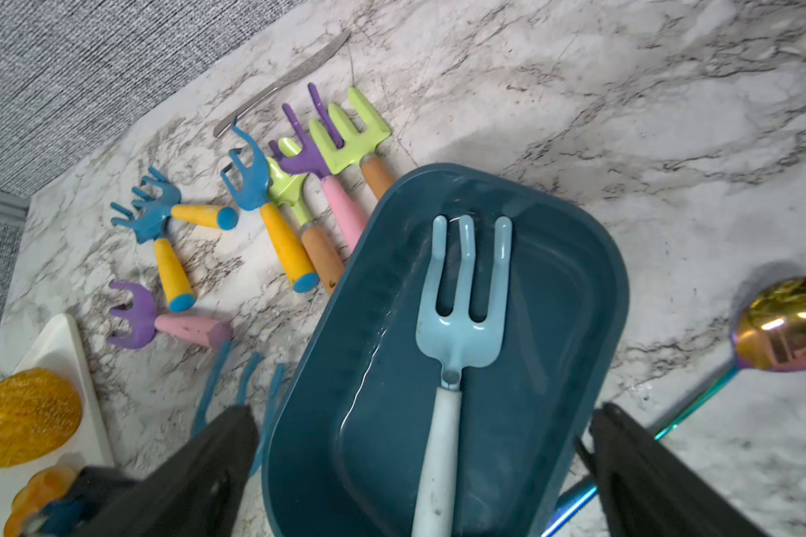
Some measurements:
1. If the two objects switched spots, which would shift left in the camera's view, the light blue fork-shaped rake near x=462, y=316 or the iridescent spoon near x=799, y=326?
The iridescent spoon
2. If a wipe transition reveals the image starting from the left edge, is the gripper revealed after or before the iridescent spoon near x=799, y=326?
Before
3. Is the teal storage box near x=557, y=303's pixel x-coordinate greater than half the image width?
Yes
